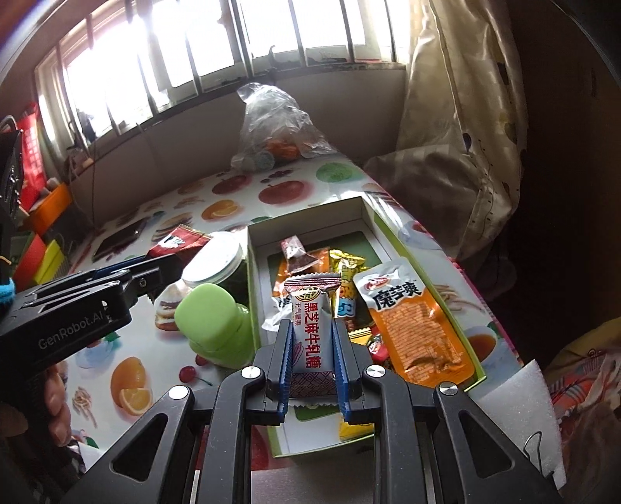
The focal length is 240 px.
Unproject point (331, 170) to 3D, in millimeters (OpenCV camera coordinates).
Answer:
(42, -179, 434)

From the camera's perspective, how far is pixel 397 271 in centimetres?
20.0

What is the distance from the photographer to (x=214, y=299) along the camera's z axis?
0.17 meters

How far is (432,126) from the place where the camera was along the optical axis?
527 millimetres

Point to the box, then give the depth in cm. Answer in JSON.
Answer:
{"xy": [310, 216], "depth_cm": 28.9}

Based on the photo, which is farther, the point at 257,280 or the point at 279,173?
the point at 279,173

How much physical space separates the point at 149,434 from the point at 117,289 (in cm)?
5.7

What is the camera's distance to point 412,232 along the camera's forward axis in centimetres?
27.3

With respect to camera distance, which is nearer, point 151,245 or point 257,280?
point 257,280

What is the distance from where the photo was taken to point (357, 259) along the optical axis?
234mm

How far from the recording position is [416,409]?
62mm

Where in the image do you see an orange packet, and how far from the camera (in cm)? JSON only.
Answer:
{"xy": [411, 321], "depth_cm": 16.1}

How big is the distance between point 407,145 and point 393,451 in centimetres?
70.5

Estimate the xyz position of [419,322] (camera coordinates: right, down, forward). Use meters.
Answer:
(0.080, 0.043, 0.159)

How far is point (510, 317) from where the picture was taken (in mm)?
574

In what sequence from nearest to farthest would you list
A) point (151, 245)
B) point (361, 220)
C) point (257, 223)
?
1. point (257, 223)
2. point (361, 220)
3. point (151, 245)

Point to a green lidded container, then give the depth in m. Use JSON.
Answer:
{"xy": [211, 319], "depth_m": 0.158}

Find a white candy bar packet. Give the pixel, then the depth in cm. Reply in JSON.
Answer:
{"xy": [312, 330], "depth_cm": 11.1}

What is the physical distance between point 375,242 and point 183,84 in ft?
2.12

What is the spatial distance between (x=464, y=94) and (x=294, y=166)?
44.1cm

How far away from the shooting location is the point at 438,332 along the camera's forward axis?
150 millimetres
